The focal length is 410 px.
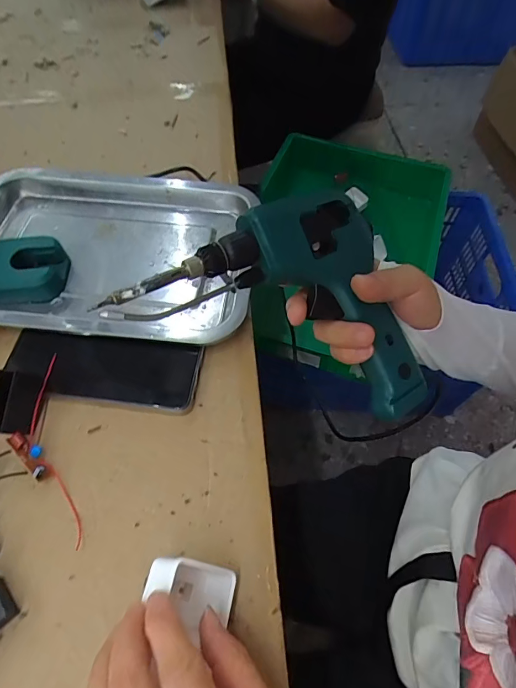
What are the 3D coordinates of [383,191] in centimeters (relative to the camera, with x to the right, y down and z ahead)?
(33.6, -40.7, 108.4)

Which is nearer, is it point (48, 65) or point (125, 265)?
point (125, 265)

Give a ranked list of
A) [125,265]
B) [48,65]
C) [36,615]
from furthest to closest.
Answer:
1. [48,65]
2. [125,265]
3. [36,615]

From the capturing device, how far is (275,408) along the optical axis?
1.189 meters

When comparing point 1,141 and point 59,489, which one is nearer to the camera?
point 59,489

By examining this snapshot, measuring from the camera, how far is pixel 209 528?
29.7 cm

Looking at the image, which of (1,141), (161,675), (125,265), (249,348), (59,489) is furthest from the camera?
(1,141)

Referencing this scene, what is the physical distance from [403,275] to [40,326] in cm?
30.6

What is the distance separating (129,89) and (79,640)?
2.121 feet

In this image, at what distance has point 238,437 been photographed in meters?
0.333

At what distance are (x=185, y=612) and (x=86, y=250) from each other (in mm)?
353

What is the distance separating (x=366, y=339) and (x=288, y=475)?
0.907 m

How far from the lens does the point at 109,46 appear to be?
2.179 ft

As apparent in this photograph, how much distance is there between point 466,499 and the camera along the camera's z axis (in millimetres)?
326

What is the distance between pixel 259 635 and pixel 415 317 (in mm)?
240

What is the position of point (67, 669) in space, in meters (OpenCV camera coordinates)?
(-0.118, 0.203, 0.252)

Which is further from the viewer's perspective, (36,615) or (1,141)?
(1,141)

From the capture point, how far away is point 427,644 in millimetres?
329

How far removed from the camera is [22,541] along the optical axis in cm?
28.7

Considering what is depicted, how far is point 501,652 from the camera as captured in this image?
0.248 metres

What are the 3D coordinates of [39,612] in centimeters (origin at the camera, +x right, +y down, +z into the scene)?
(-14.5, 17.8, 26.9)

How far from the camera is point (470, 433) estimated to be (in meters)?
1.146

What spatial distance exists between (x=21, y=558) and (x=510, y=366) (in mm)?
393
